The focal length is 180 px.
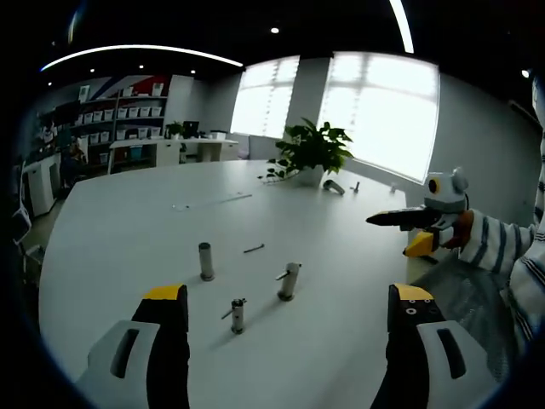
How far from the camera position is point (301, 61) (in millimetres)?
2490

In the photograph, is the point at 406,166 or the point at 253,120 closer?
the point at 406,166

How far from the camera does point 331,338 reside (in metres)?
0.20

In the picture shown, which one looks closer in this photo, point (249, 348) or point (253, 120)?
point (249, 348)

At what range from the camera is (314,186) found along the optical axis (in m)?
0.98

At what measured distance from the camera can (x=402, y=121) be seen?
6.012ft

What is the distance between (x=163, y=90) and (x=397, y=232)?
5.78m

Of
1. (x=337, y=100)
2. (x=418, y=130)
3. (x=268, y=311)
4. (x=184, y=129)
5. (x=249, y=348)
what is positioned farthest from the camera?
(x=184, y=129)

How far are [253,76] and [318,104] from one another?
215.5 cm

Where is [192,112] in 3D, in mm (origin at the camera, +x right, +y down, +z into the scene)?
(-2847, -2948, 4437)

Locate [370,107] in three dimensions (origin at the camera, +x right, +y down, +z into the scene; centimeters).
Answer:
(121.3, -143.4, 206.0)

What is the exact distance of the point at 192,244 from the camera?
13.07 inches

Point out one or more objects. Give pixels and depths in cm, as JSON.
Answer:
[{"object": "loose cotter pin", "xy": [253, 249], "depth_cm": 36.6}, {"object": "leafy plant", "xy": [310, 152], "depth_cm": 89.5}]

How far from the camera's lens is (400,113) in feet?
5.95

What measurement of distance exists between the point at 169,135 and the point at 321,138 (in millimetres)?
3012

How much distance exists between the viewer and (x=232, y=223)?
0.45 meters

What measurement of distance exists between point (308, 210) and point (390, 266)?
0.34 m

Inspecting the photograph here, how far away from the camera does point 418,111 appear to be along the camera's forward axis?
1637 mm
